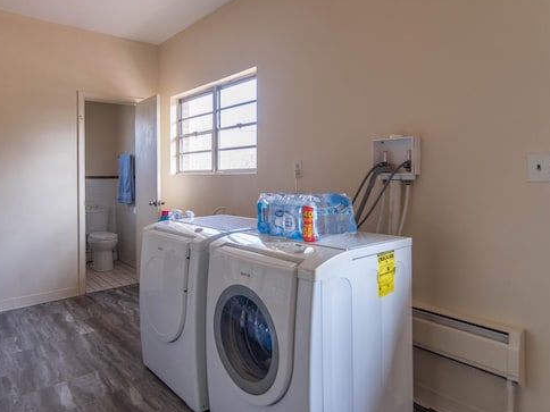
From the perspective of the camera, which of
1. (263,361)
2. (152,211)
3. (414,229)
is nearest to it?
(263,361)

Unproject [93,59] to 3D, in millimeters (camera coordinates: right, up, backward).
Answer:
(-1757, 1421, -3369)

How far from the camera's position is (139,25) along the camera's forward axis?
329 centimetres

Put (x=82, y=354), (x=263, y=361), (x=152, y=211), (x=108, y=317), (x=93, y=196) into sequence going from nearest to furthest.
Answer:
(x=263, y=361) → (x=82, y=354) → (x=108, y=317) → (x=152, y=211) → (x=93, y=196)

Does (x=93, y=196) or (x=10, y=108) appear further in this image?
(x=93, y=196)

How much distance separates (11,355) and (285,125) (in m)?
2.34

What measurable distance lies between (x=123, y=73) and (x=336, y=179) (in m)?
2.63

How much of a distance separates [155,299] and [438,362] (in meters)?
1.45

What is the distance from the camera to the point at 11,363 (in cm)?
215

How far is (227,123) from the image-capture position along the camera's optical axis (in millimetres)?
3189

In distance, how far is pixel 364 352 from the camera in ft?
4.71

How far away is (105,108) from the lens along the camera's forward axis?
15.9 ft

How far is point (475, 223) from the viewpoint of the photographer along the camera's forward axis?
1738mm

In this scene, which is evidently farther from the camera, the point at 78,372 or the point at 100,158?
the point at 100,158

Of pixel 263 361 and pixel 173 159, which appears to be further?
pixel 173 159

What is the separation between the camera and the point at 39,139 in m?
3.09

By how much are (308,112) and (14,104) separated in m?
2.54

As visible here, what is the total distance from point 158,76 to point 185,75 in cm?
59

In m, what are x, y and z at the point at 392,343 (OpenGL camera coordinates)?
(0.48, -0.56, -1.59)

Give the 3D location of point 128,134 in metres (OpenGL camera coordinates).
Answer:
(-1.95, 0.96, -4.71)

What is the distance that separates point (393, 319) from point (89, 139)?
4.54 metres

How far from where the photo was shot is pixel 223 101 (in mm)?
3225

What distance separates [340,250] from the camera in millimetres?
1358
